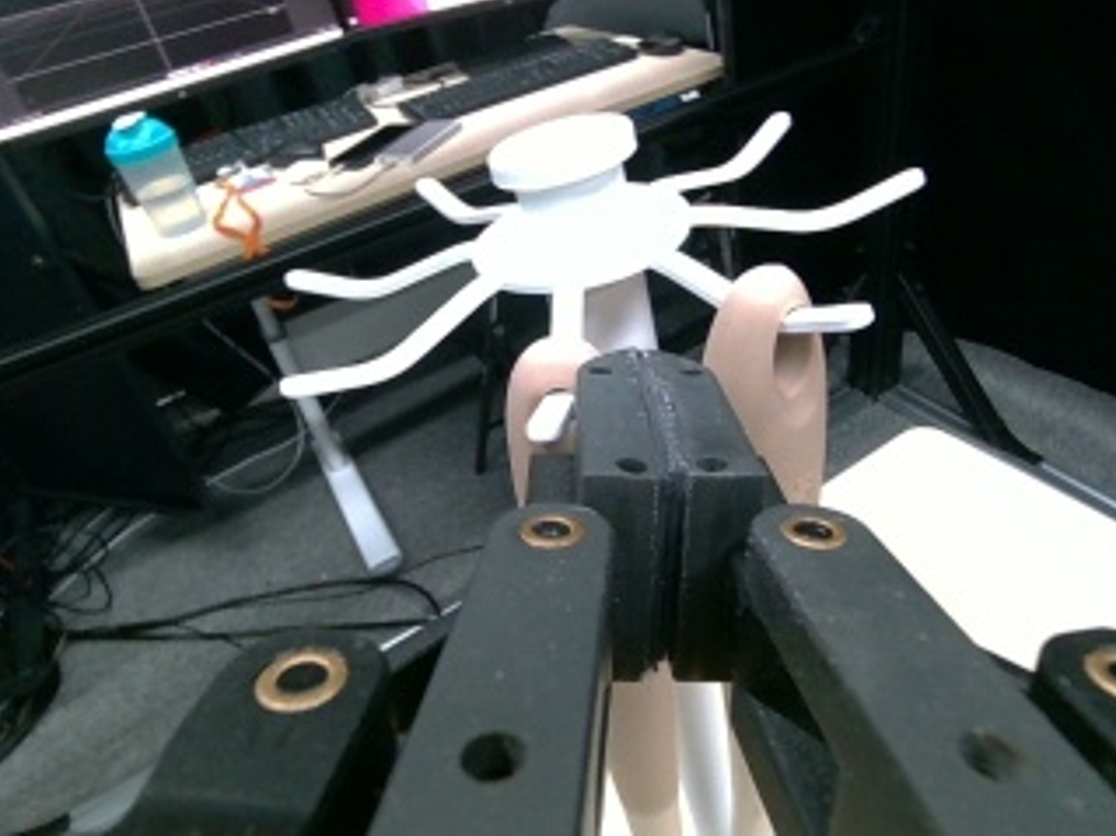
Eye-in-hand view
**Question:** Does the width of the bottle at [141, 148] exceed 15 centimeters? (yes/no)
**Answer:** no

